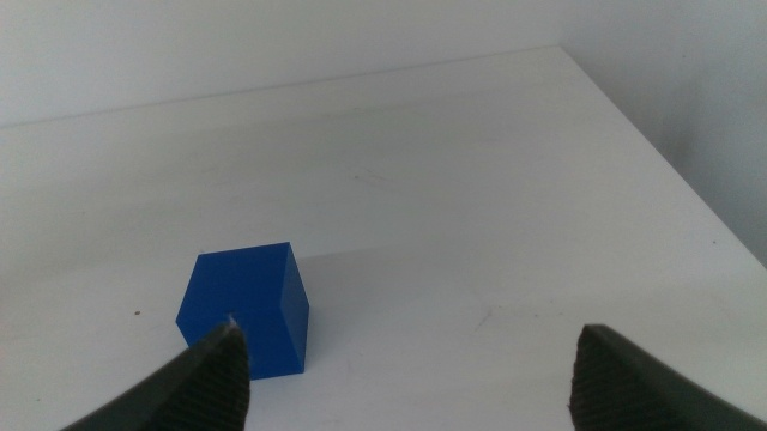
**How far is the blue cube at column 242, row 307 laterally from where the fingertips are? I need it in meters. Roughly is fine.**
0.07m left

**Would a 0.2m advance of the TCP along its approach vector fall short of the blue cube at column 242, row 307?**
no

